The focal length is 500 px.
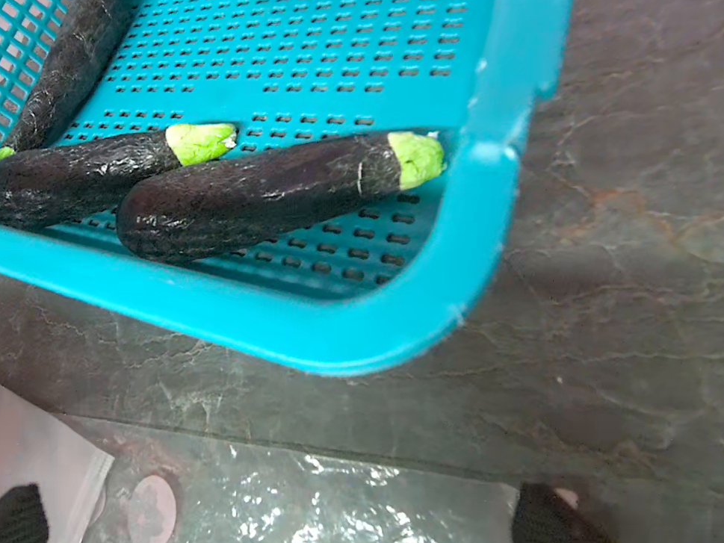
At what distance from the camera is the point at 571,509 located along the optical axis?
99 millimetres

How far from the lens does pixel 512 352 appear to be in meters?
0.194

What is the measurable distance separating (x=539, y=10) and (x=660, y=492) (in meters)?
0.135

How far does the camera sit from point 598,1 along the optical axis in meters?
0.234

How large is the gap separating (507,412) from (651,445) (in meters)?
0.040

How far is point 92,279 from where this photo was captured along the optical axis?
0.401 feet

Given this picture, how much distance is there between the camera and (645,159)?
0.672 feet

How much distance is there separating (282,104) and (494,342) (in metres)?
0.156

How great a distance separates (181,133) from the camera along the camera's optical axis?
0.819 ft

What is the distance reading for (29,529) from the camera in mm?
84

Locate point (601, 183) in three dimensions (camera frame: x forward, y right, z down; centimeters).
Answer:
(20.7, 8.8, -3.2)

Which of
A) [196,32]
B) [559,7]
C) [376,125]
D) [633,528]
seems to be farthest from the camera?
[196,32]

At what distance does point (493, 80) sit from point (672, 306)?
11.6cm

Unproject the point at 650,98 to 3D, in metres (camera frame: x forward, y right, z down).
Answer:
(0.213, 0.109, -0.064)

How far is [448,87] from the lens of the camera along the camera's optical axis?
23.7cm

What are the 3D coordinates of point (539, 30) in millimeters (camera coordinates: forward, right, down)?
(111, 36, -48)

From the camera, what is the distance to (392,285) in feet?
0.328

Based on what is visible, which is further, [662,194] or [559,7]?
[662,194]

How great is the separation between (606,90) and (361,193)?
0.105 m

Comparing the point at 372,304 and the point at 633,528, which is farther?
the point at 633,528

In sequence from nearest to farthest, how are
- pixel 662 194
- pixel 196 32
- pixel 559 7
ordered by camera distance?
pixel 559 7 < pixel 662 194 < pixel 196 32

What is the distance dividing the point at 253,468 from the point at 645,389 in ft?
0.457

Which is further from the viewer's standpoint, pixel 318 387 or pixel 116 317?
pixel 116 317
